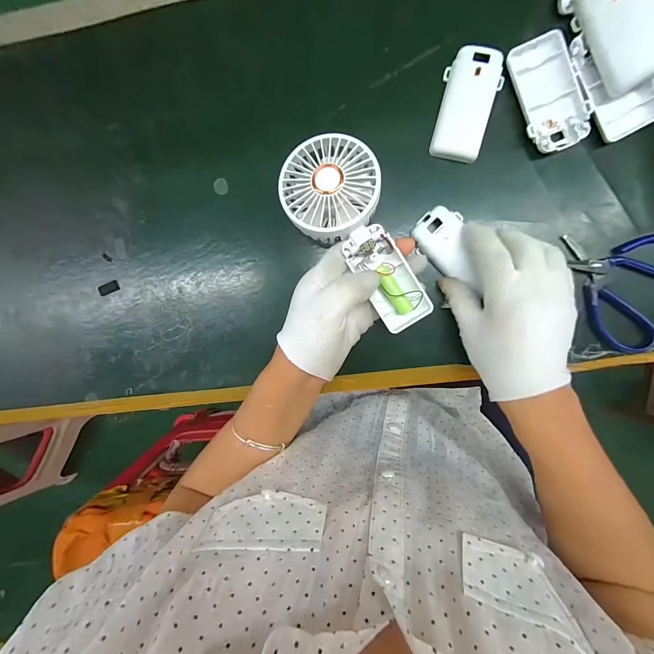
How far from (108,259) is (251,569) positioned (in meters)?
0.330

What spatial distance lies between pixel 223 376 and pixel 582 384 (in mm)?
1113

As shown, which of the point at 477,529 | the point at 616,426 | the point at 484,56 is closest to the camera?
the point at 477,529

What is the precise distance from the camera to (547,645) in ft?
0.577

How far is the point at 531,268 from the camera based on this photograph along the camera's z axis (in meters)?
0.252

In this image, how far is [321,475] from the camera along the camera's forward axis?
0.938ft

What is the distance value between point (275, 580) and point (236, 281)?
257mm

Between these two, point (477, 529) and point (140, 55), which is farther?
point (140, 55)

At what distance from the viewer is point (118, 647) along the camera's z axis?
0.170 metres

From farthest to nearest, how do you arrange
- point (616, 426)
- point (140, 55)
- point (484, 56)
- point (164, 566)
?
point (616, 426), point (140, 55), point (484, 56), point (164, 566)

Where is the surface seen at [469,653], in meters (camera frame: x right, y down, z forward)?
(0.078, 0.180, 0.174)

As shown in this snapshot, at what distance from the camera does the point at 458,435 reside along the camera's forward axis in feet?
1.283

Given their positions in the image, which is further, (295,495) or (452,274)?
(452,274)

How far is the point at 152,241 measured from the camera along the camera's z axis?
0.345m

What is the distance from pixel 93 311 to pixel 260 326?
189 millimetres

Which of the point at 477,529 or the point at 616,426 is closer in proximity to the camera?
the point at 477,529

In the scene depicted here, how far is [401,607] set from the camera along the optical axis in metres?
0.195

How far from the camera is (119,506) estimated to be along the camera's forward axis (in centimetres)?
55.9

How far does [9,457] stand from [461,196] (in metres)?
1.430

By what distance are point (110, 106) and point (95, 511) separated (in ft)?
2.004

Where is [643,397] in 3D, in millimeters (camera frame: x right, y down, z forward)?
(865, 192, 868)

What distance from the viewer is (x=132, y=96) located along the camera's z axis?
330 millimetres

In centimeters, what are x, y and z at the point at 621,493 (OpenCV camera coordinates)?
(24.9, 14.0, 26.8)
